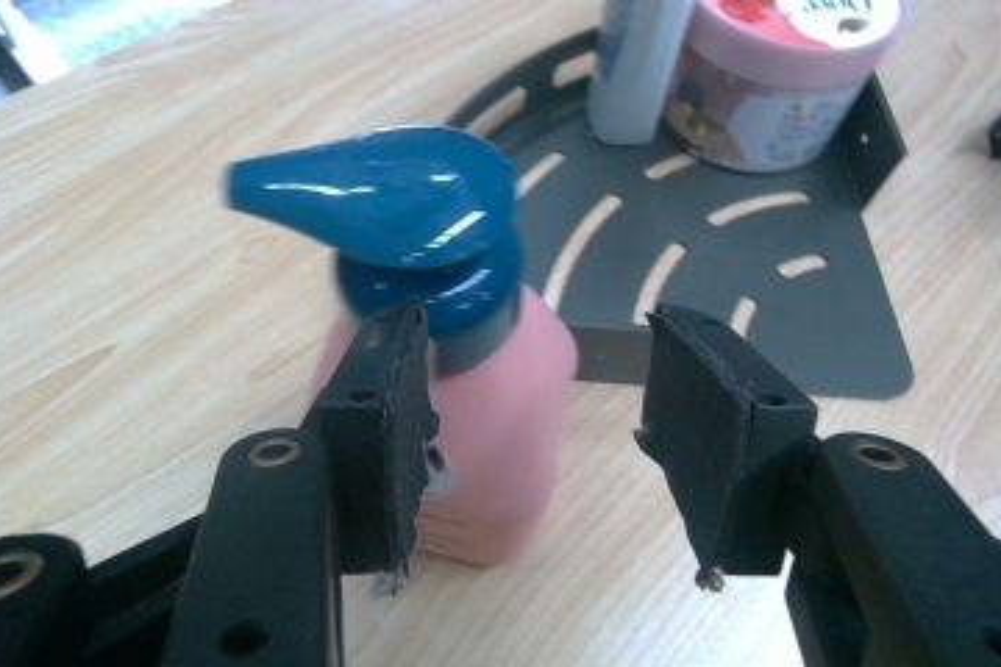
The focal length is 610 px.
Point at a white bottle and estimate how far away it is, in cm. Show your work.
Pixel: (638, 65)
Opposite edges: (597, 60), (670, 77)
Span in pixels = √((670 - 597)² + (77 - 60)²) = 75 px
Real span ≈ 3.6 cm
Distance = focal length × real span / span in pixels = 610 × 3.6 / 75 = 29.3 cm
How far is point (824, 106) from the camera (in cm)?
27.2
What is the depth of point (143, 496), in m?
0.217
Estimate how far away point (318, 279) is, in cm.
27.0
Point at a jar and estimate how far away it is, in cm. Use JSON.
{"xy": [782, 70], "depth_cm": 25.6}
